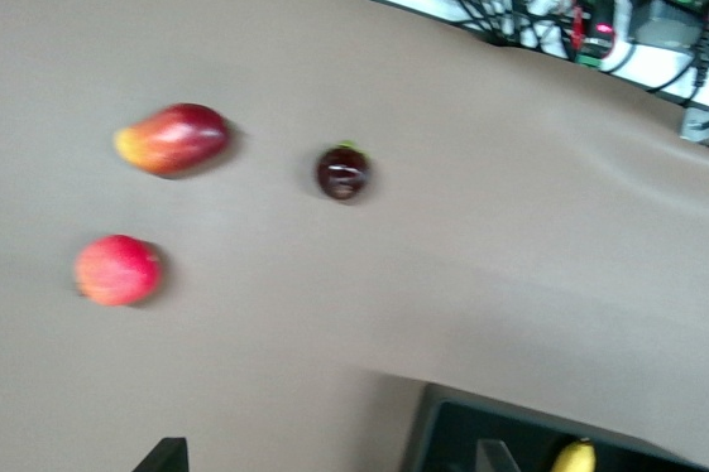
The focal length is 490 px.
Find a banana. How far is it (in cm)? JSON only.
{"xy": [574, 467], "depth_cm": 57.2}
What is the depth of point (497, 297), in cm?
59.6
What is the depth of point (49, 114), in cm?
56.0
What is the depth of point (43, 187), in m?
0.564
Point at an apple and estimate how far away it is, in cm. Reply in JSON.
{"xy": [115, 268], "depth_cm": 50.9}
